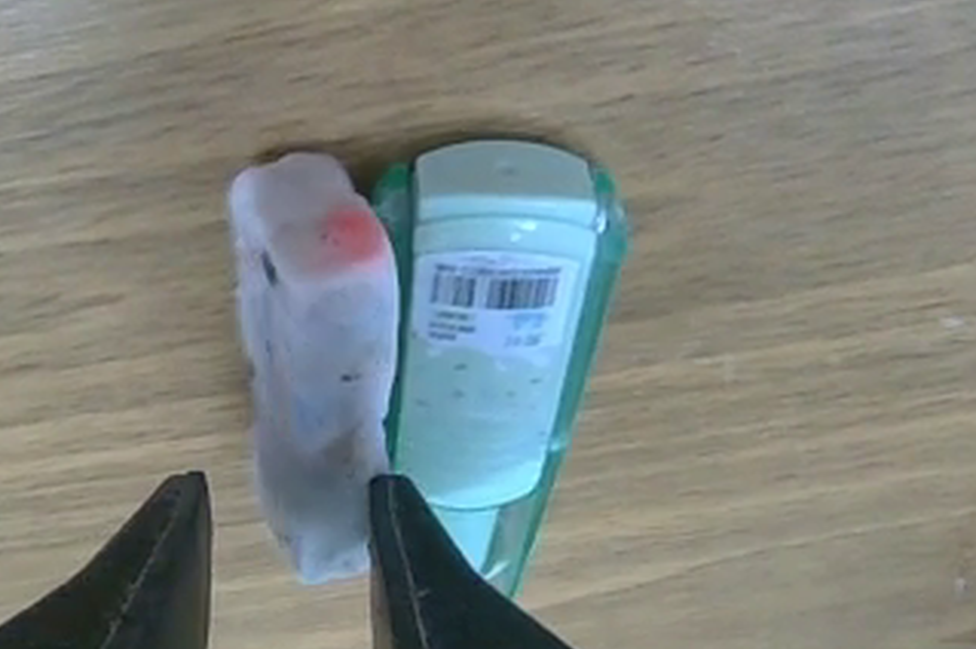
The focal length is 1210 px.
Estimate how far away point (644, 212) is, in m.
0.138
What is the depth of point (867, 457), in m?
0.169
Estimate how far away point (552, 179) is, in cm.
12.6
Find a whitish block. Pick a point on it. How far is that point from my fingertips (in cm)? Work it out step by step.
Where the fingertips would meet: at (286, 505), depth ≈ 14.9 cm
Whitish block: at (319, 368), depth ≈ 12.5 cm
Ahead = object depth − fingertip depth = 12.5 − 14.9 = -2.4 cm
Right of the fingertips ≈ 0.4 cm
Down from the fingertips ≈ -1.7 cm
Straight-line distance = √(ahead² + right² + down²) = √((-2.4)² + 0.4² + (-1.7)²) = 3.0 cm
